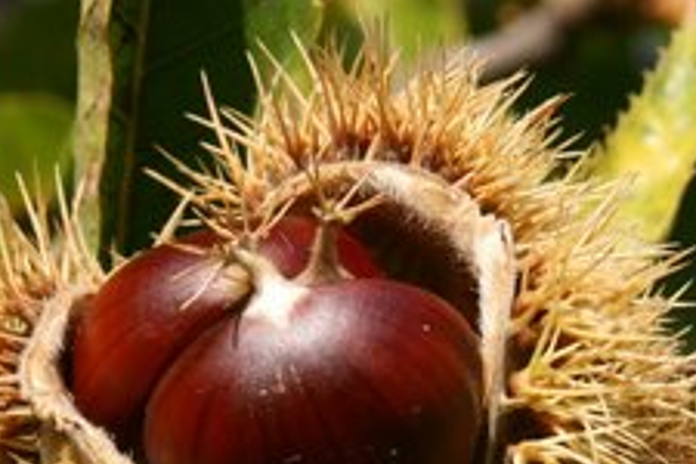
Question: In terms of depth, which comes first from the camera: the glossy chestnut shell near (286, 391) or the green leaf near (660, 134)?
Options: the green leaf | the glossy chestnut shell
Answer: the glossy chestnut shell

